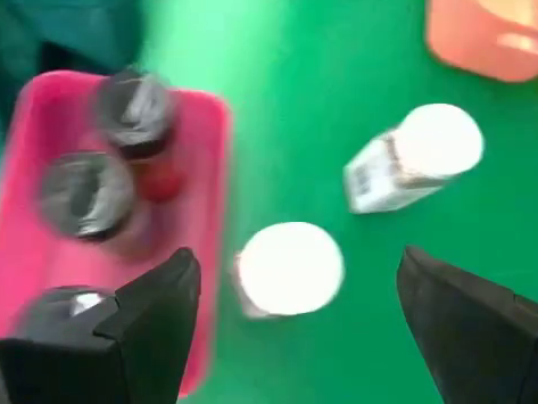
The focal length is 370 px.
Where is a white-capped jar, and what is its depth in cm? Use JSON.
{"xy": [428, 149], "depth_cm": 21.6}
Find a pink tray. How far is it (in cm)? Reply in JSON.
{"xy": [29, 261], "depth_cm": 23.7}
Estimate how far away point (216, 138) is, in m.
0.270
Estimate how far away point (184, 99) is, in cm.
24.8
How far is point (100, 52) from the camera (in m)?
0.277
